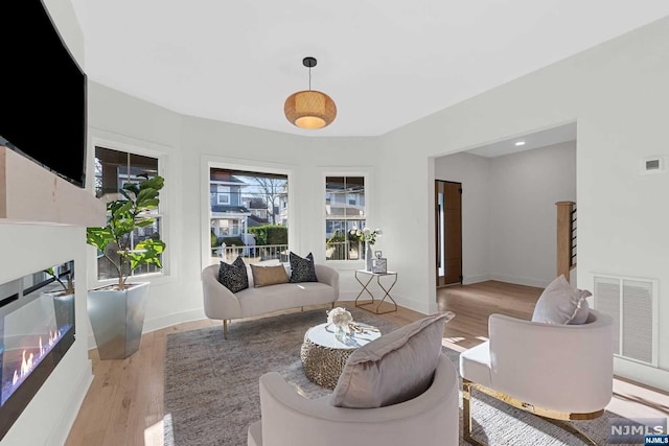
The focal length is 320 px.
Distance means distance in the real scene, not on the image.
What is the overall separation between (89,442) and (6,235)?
1.37 meters

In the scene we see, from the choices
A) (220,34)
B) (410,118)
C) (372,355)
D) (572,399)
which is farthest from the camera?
(410,118)

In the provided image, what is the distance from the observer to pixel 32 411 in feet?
5.06

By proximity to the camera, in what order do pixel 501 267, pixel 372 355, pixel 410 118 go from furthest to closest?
pixel 501 267
pixel 410 118
pixel 372 355

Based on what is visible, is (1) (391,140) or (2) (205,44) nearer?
(2) (205,44)

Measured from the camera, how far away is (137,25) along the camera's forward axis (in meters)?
2.40

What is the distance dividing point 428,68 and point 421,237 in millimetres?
2315

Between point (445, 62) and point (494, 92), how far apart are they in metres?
0.96

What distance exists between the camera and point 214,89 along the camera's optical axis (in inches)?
137

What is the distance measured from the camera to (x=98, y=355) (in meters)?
3.16

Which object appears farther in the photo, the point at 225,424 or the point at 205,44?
the point at 205,44

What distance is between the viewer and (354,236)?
5.50 meters

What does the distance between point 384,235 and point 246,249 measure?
226 centimetres

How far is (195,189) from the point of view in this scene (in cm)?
433

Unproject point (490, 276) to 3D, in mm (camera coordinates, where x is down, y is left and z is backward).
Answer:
(1190, -3488, -7047)

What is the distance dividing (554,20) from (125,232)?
13.5 feet

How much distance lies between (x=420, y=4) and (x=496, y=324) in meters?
2.17

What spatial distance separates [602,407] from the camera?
67.1 inches

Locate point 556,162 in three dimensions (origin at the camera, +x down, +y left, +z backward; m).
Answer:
(-1.16, -4.24, -6.02)

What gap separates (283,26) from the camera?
7.95ft

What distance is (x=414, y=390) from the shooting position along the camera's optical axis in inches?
46.0

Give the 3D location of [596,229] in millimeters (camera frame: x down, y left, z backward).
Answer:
(55, -2317, -2793)
